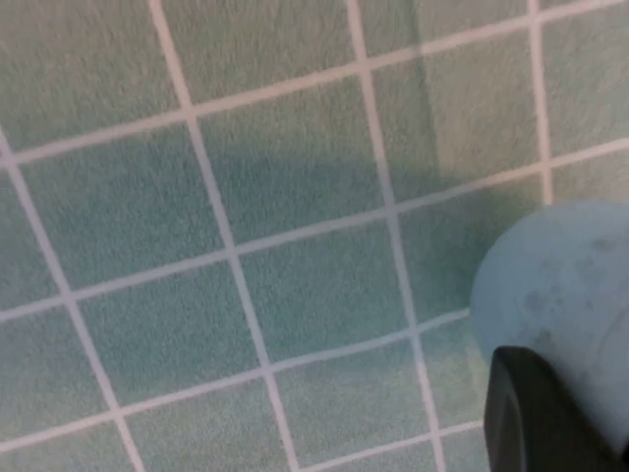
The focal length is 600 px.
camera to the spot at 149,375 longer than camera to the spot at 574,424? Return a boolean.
true

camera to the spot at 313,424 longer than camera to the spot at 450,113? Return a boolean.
true

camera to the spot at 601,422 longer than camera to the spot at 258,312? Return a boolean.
false

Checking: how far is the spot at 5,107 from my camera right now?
174 millimetres

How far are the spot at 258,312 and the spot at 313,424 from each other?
49 millimetres

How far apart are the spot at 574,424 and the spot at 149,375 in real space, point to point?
153 millimetres

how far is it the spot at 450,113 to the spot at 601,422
116 millimetres

